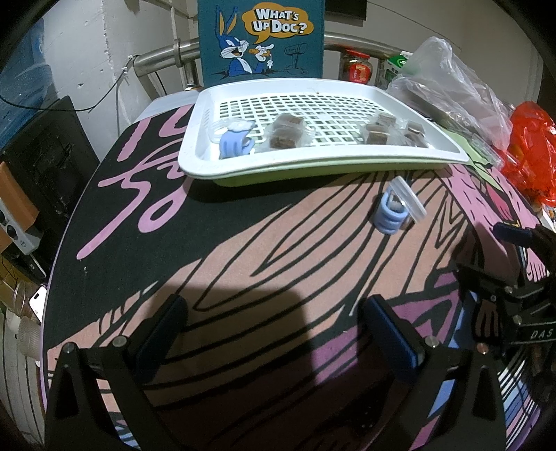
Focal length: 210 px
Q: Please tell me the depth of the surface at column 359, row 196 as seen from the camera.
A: 16.5 cm
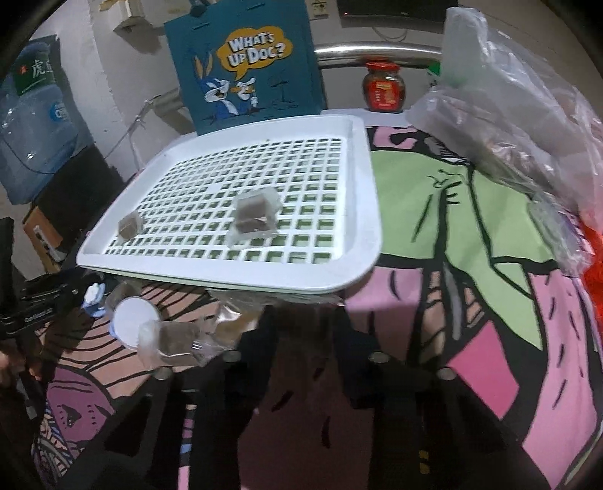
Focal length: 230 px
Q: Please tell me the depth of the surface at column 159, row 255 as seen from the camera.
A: 17.6 cm
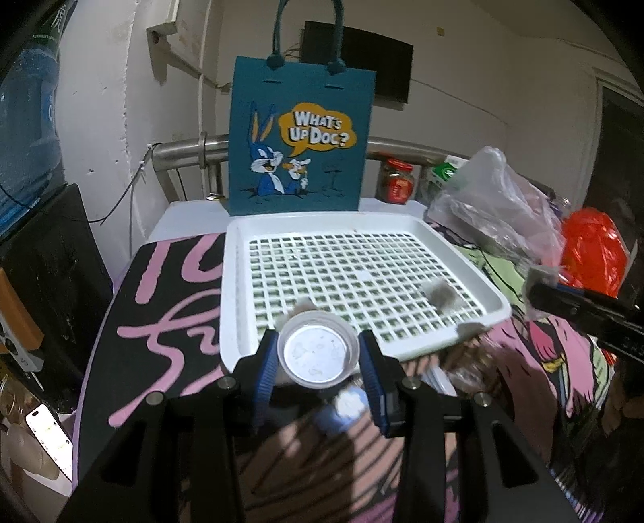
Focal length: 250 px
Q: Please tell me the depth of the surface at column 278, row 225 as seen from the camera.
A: 35.3 cm
